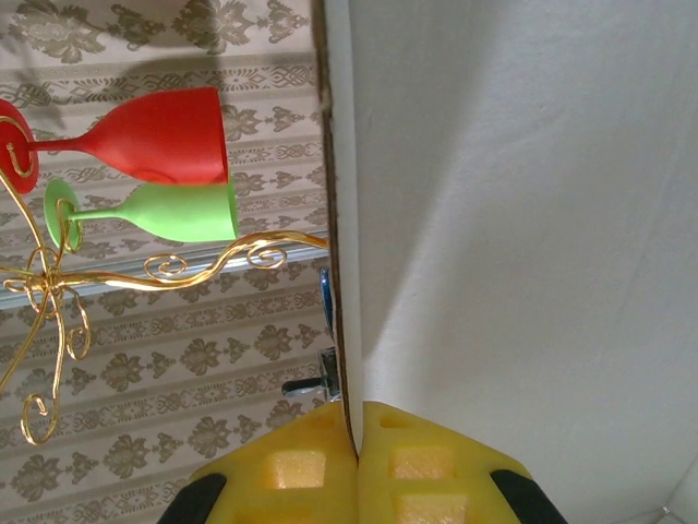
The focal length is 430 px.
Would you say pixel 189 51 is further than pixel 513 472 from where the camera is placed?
Yes

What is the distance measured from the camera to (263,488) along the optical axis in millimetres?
63

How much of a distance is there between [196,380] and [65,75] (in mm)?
532

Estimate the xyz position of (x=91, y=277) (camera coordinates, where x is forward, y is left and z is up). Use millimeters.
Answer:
(343, 212, -13)

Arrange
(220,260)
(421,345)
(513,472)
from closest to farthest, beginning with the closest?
(513,472) < (421,345) < (220,260)

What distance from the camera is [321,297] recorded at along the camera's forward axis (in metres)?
0.85

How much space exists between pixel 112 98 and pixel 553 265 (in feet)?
1.62

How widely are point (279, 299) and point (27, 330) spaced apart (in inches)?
17.70

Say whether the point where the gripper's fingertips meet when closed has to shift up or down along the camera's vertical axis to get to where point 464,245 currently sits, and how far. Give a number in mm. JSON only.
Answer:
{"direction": "up", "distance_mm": 39}

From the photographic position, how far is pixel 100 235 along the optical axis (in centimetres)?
69.7

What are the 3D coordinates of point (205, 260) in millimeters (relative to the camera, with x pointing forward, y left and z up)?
(818, 282, 3)

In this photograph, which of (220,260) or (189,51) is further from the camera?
(189,51)

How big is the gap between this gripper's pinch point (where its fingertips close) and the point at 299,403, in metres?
0.72

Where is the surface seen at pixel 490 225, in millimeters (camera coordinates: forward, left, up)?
(93, -30, 8)

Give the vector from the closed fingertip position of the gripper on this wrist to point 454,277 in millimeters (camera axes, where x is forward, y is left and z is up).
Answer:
(2, -22, 32)

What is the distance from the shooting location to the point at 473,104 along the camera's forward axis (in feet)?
0.26

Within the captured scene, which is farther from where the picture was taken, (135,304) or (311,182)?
(135,304)

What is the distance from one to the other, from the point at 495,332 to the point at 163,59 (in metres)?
0.45

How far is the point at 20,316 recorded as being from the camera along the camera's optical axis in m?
0.76

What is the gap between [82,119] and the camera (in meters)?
0.47

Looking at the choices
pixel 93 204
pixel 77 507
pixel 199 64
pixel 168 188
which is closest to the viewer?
pixel 168 188

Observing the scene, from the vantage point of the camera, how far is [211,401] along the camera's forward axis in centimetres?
75.8

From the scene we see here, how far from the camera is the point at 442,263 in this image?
0.09 metres

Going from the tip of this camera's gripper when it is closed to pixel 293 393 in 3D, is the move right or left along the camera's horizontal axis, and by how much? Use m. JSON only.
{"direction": "left", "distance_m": 0.057}

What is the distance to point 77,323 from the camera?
30.50 inches

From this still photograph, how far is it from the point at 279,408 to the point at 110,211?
0.48 meters

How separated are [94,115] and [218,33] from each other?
17.6cm
